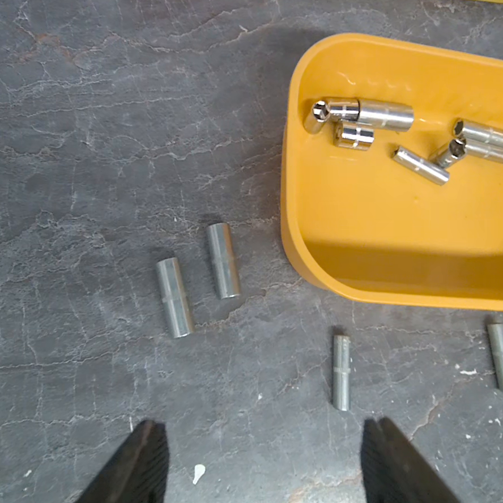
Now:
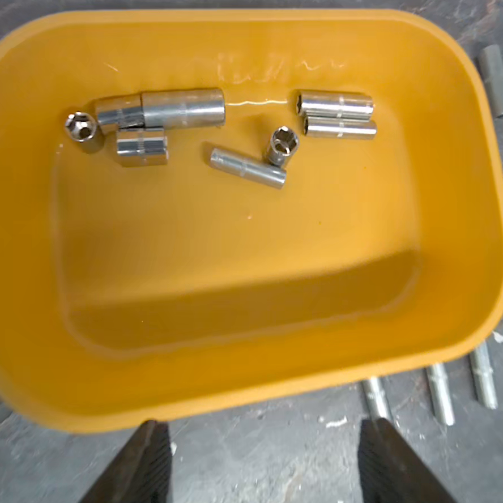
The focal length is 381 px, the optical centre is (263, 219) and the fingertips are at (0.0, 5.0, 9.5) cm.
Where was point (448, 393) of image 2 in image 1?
out of view
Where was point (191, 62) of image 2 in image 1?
[398, 83]
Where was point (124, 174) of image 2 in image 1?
[335, 152]
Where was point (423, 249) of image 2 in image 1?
out of view
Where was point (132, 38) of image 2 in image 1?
[377, 57]
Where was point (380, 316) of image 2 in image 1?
out of view
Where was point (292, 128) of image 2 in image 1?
[459, 142]
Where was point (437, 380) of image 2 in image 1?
out of view
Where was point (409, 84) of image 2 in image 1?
out of view
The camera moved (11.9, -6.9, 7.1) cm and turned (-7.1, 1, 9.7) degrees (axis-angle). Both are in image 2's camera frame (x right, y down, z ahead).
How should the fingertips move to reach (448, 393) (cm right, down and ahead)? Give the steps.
In image 1: out of view, so can't triangulate
Depth ≈ 23.3 cm
Right of the camera ≈ 11.4 cm
Down from the camera ≈ 10.0 cm
Offset = (right, down, depth) − fingertips = (11.4, 10.0, 23.3) − (0.0, 5.0, 9.5) = (11.4, 5.0, 13.8) cm
Is that point where the fingertips would close? no
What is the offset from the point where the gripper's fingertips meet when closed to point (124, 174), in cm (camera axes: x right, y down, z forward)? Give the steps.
In image 1: (335, 152)
Lens distortion: small
Without the rotation = (335, 152) rotated by (7.1, -1, -9.7) degrees = (314, 91)
Disparity in x = 314 − 124 = 190 px
Pixels from centre = 314 − 263 = 51 px
Depth = (focal length × move right − pixels from centre × move ahead) / disparity = (381 × 11.9 − 51 × 7.1) / 190 = (4533.9 − 362.1) / 190 = 4171.8 / 190 = 22.0 cm
Right of the camera = (x − centre x) × depth / focal length = (124 − 263) × 22.0 / 381 = -8.0 cm
Down from the camera = (y − centre y) × depth / focal length = (174 − 219) × 22.0 / 381 = -2.6 cm
Offset = (right, down, depth) − fingertips = (-8.0, -2.6, 22.0) − (0.0, 5.0, 9.5) = (-8.0, -7.6, 12.5) cm
Is that point where the fingertips would close? no
